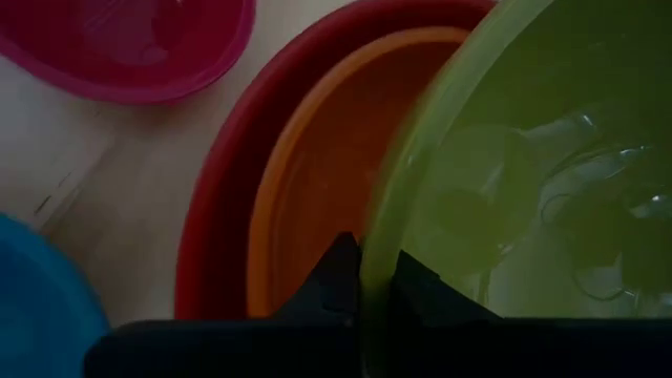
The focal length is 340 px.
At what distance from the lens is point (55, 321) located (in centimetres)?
14.8

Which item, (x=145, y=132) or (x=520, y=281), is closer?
(x=520, y=281)

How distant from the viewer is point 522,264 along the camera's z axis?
13.0 cm

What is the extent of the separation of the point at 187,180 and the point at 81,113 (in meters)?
0.064

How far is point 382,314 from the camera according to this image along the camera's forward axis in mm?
82

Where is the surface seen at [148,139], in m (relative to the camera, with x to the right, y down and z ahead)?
(-0.111, -0.031, 0.197)

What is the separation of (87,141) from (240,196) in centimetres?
12.2

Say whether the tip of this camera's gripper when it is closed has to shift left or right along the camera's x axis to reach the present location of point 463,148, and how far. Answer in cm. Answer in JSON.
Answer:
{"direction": "right", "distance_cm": 3.2}

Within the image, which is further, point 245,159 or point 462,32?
point 462,32

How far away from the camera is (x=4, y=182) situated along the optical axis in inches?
6.68

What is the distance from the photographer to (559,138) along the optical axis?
0.125m

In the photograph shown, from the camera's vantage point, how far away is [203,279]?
111mm

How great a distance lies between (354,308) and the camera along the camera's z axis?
62mm

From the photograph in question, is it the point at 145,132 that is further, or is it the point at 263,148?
the point at 145,132

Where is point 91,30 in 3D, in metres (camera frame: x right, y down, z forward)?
(-0.131, -0.086, 0.179)

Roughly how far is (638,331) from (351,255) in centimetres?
5.9

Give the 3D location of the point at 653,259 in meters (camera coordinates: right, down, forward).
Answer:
(0.126, 0.027, 0.135)

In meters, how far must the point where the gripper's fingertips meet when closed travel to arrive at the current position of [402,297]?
0.042

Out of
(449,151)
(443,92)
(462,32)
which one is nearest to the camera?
(443,92)

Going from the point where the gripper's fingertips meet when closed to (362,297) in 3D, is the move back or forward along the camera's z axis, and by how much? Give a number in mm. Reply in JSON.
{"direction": "back", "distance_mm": 33}

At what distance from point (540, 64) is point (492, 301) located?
0.281 ft

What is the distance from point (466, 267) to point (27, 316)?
0.630 ft

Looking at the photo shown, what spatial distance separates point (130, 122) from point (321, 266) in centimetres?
17.2

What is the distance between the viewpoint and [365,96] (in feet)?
0.496

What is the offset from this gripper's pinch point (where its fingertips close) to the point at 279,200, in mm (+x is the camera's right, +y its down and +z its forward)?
(-33, -16, 25)

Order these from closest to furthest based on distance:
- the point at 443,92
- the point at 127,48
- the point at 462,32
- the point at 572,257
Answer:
1. the point at 443,92
2. the point at 572,257
3. the point at 462,32
4. the point at 127,48

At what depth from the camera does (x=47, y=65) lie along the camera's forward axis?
142 mm
